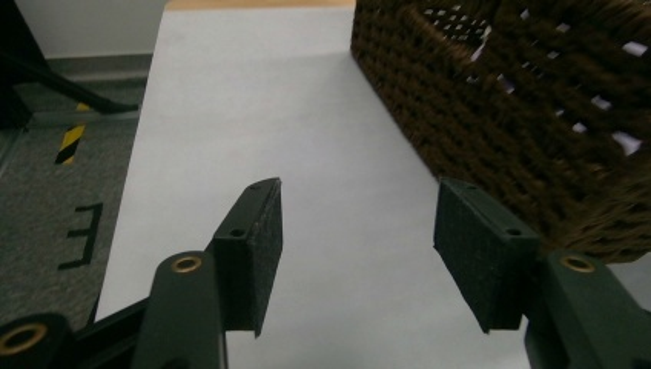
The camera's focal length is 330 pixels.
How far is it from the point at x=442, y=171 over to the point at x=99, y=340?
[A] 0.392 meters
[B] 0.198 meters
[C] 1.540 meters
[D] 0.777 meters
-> [B]
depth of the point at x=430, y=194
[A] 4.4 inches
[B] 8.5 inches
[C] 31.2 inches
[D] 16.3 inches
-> [B]
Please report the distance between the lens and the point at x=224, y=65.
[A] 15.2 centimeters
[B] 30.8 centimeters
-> [B]
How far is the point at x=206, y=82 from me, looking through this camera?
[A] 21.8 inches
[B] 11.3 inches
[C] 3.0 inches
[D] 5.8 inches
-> [B]
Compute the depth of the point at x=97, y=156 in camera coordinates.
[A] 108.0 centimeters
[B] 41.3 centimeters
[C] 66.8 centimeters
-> [A]
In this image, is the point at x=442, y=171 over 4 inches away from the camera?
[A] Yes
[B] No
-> [A]
